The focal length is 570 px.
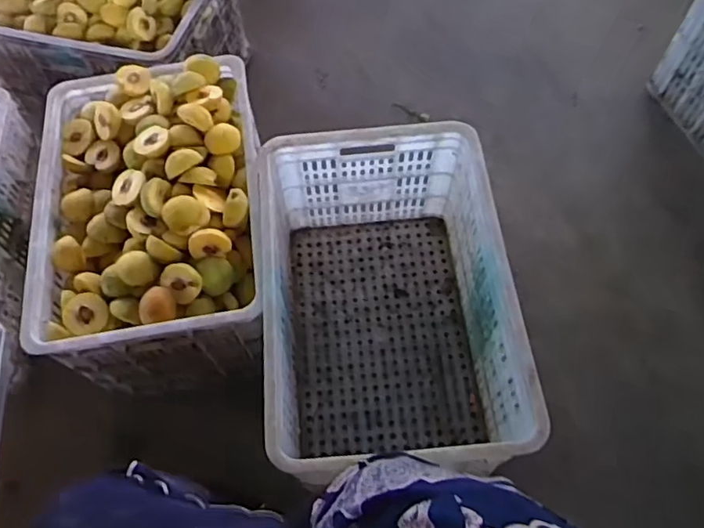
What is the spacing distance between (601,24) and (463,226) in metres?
0.66

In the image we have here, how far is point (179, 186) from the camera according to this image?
88.7 cm

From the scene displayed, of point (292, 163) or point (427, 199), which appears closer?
point (292, 163)

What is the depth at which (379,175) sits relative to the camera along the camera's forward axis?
3.317ft

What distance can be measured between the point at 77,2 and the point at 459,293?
3.034ft

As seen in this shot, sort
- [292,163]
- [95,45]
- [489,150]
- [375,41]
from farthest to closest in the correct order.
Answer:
[375,41] > [489,150] > [95,45] > [292,163]

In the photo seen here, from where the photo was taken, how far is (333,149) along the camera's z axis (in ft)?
3.12

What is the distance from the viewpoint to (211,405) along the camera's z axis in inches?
38.98

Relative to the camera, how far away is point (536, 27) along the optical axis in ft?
4.42

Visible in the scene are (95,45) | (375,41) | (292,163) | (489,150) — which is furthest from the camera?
(375,41)

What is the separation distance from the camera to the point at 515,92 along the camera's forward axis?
1301 millimetres

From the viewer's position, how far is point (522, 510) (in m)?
0.24

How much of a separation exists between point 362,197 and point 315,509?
28.50 inches

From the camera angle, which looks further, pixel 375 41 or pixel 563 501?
pixel 375 41

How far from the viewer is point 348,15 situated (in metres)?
1.55

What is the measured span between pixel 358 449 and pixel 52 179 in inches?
26.75

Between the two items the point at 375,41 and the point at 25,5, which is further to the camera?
the point at 375,41

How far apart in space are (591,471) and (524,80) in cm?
83.9

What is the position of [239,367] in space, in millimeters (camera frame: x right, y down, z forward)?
(-197, 181, 988)

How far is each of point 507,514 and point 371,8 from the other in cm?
153.3

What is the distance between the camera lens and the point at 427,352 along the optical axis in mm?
1017

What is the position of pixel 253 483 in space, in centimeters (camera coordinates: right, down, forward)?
(-16.4, 36.5, 93.9)

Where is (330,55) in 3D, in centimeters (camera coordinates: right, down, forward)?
(-5.8, -54.5, 148.1)
